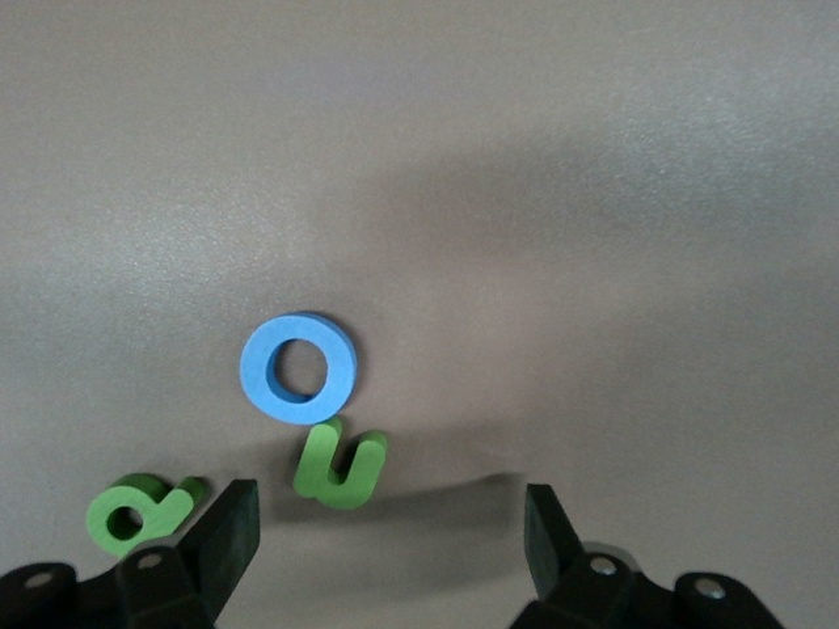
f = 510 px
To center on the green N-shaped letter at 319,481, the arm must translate left.
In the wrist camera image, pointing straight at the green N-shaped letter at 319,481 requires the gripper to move up.
